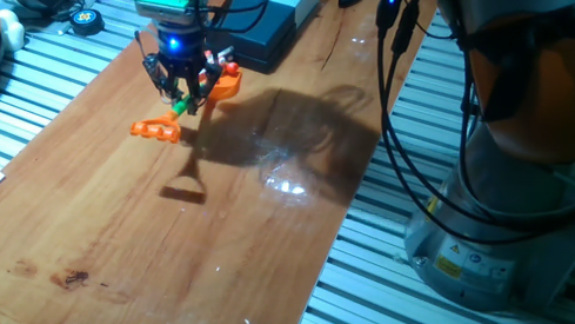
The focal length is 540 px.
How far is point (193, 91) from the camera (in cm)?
91.1
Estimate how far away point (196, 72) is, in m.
0.885
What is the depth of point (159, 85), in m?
0.924
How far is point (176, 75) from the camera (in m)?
0.902
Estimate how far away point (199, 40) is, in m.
0.842
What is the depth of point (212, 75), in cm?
87.9
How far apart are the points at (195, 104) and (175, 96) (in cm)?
3.8
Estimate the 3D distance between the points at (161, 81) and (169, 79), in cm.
2.4
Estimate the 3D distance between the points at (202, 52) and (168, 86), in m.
0.096
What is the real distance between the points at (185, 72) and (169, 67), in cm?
2.7
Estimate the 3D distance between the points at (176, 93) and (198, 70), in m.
0.078
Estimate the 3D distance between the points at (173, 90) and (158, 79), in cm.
3.1
